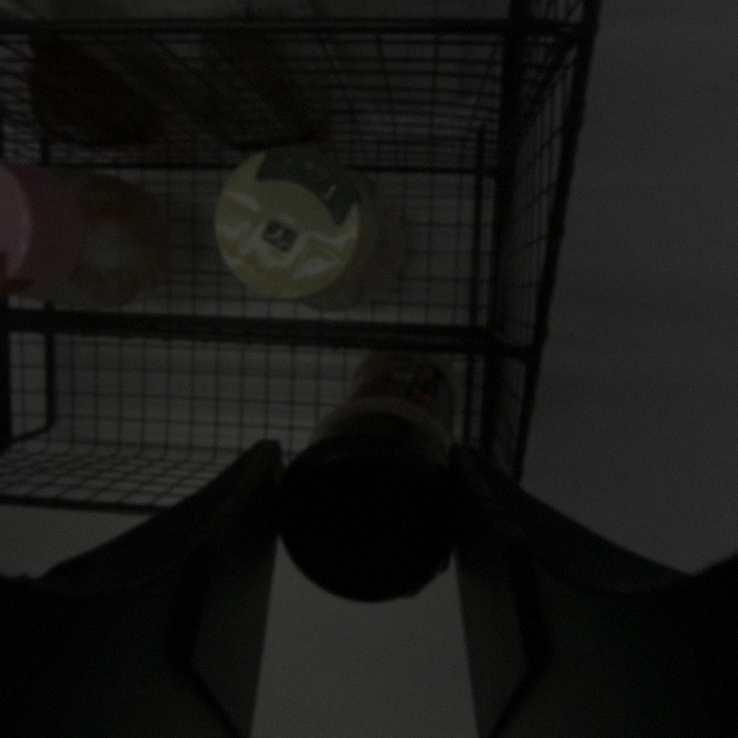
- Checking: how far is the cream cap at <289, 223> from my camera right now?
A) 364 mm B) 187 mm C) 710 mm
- B
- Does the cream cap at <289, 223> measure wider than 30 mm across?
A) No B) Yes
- B
